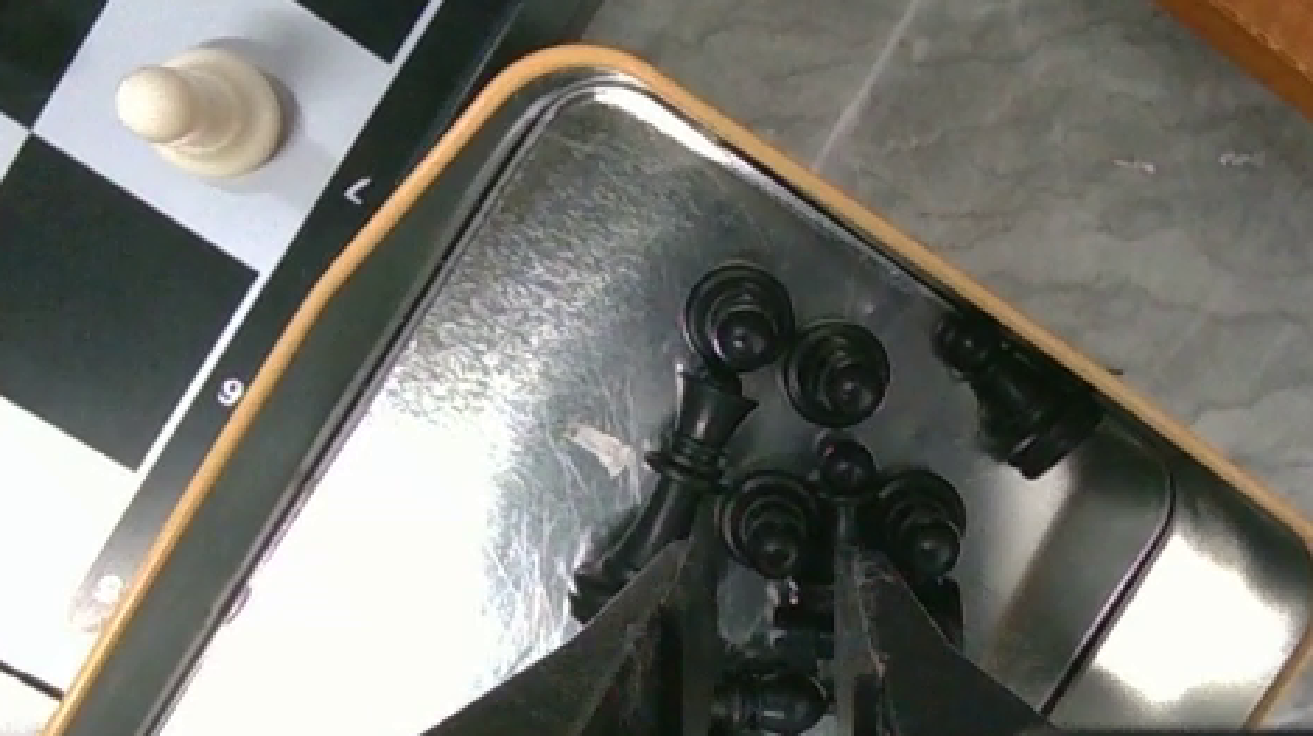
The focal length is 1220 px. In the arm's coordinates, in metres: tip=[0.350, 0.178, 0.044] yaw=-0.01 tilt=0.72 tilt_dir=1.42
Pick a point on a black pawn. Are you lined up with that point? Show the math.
Black pawn: pixel (835, 373)
Where the gripper would land if it went straight down: (759, 525)
Gap right in the image ≈ 0.012 m
Gap up in the image ≈ 0.022 m
Image right, in the arm's axes = (cos(yaw), sin(yaw)) = (cos(-0.01), sin(-0.01)) = (1.000, -0.010)
Image up, in the arm's axes = (-sin(yaw), cos(yaw)) = (0.010, 1.000)
Move = gap right × image right + gap up × image up = 0.012 × (1.000, -0.010) + 0.022 × (0.010, 1.000) = (0.012, 0.022) m
Goal = tip + move = (0.350, 0.178) + (0.012, 0.022) = (0.362, 0.200) m
Length of the move = √(0.012² + 0.022²) = 0.025 m
Lined up (within 0.02 m)? 0.025 ≥ 0.02, so no
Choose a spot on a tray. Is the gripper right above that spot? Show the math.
Tray: pixel (415, 485)
Where the gripper would land if it went straight down: (759, 525)
Gap right in the image ≈ -0.049 m
Gap up in the image ≈ 0.006 m
Image right, in the arm's axes = (cos(yaw), sin(yaw)) = (cos(-0.01), sin(-0.01)) = (1.000, -0.010)
Image up, in the arm's axes = (-sin(yaw), cos(yaw)) = (0.010, 1.000)
Move = gap right × image right + gap up × image up = -0.049 × (1.000, -0.010) + 0.006 × (0.010, 1.000) = (-0.049, 0.006) m
Goal = tip + move = (0.350, 0.178) + (-0.049, 0.006) = (0.301, 0.184) m
Length of the move = √((-0.049)² + 0.006²) = 0.049 m
Lined up (within 0.02 m)? 0.049 ≥ 0.02, so no
